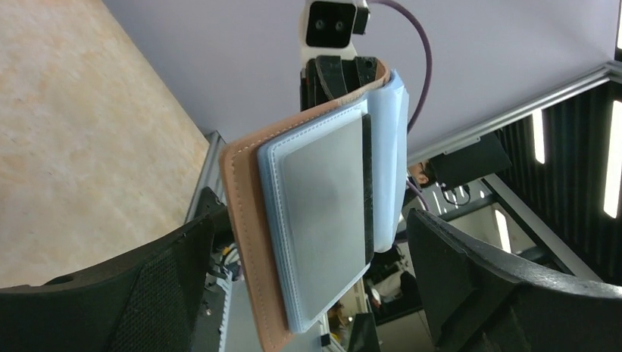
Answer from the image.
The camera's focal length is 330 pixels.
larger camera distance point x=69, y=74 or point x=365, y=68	Point x=69, y=74.
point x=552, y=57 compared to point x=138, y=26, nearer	Point x=138, y=26.
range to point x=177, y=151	58.5 centimetres.
